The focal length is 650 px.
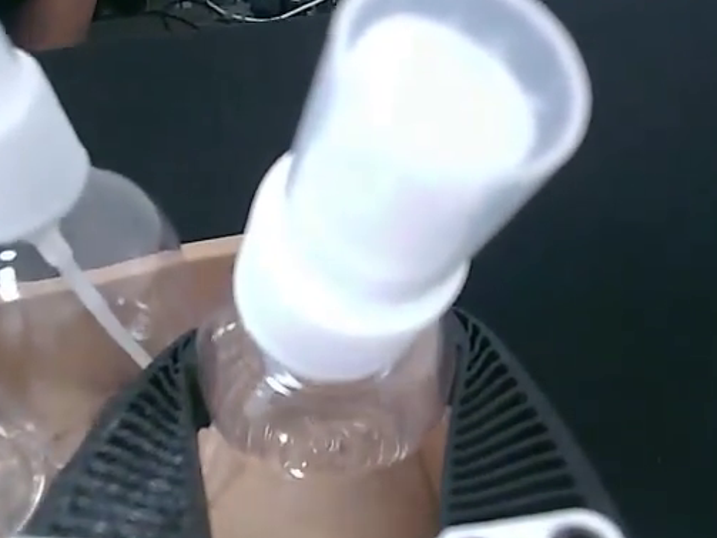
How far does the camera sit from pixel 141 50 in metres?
0.26

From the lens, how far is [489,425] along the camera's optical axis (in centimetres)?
10.0

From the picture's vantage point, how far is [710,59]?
287 millimetres

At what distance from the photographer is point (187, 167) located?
0.23 metres

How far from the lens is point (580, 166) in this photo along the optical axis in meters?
0.25

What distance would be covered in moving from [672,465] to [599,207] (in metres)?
0.10

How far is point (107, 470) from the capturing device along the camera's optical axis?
3.61 inches

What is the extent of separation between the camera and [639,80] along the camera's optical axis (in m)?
0.28

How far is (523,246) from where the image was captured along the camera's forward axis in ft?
0.74

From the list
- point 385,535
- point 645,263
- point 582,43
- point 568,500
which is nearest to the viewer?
point 568,500

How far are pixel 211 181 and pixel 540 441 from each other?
16.5 centimetres

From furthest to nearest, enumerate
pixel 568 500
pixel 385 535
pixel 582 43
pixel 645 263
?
pixel 582 43
pixel 645 263
pixel 385 535
pixel 568 500

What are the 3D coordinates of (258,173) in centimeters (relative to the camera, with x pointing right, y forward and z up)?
(-3.6, 23.2, 3.4)

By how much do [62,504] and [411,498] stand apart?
0.337 ft

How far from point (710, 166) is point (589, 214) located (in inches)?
2.29

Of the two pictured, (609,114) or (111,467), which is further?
(609,114)

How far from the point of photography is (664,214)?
0.23m

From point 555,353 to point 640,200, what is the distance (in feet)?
0.25

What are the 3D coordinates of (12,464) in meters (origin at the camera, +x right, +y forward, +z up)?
(-0.087, 0.164, -0.049)

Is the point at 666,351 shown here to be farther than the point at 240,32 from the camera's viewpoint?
No

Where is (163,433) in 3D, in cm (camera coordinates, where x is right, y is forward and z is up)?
(-2.9, 9.9, -2.5)

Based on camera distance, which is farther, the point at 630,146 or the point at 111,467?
the point at 630,146

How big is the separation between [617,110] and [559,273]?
0.09 meters
